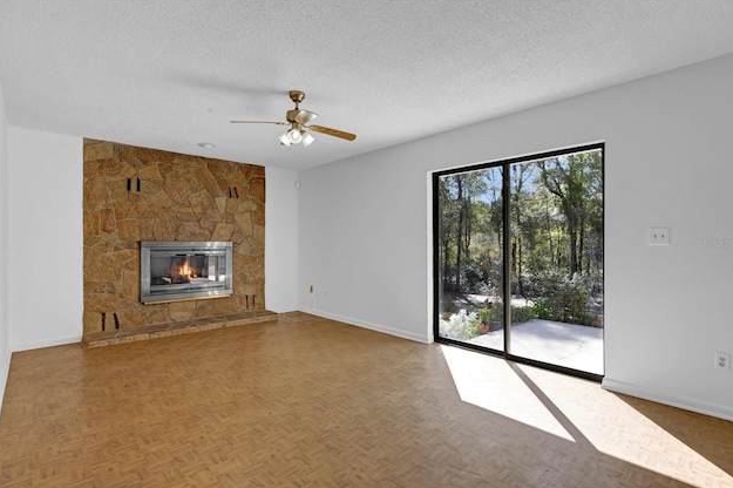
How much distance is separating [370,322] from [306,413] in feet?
9.27

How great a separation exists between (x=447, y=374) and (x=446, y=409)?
31.2 inches

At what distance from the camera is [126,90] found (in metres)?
3.37

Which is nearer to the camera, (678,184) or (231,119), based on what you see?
(678,184)

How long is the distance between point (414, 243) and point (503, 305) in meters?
1.35

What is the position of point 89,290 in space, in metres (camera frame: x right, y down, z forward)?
(-3.57, 0.60, 5.05)

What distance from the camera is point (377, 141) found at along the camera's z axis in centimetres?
502

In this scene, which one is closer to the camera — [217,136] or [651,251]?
[651,251]

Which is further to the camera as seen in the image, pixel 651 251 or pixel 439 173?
pixel 439 173

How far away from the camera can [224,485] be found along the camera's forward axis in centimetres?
205

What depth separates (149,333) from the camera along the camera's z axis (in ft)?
16.6

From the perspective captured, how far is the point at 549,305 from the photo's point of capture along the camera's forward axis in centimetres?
390

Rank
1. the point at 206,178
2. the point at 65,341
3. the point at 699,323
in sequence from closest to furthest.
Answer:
the point at 699,323
the point at 65,341
the point at 206,178

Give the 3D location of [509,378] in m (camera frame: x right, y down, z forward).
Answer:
(1.33, 1.25, 3.61)

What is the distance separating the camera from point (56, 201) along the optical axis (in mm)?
4798

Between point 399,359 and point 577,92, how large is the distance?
3.07 metres

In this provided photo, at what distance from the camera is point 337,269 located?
248 inches

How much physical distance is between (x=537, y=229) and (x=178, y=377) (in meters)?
3.80

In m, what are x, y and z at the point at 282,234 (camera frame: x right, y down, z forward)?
(-1.50, -0.18, 6.96)

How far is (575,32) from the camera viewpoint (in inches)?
95.6

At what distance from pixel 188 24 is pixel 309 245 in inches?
188

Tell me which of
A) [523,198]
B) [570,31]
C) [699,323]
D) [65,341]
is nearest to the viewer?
[570,31]

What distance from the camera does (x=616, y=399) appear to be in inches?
122
